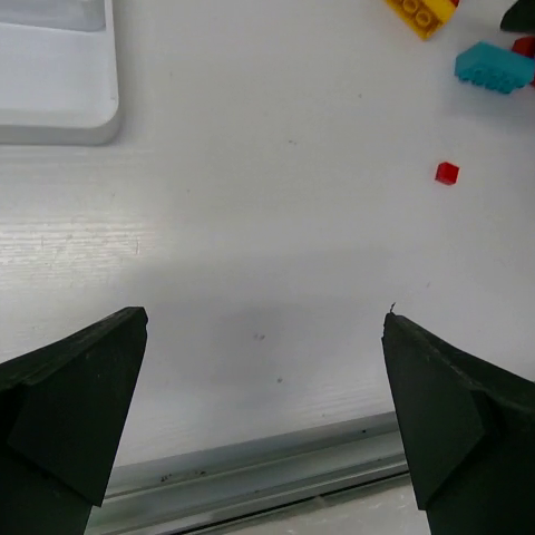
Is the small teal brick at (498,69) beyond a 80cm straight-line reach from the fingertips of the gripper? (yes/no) No
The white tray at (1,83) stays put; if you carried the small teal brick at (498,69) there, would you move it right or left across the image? Left
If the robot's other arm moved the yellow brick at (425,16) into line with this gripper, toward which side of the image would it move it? Left
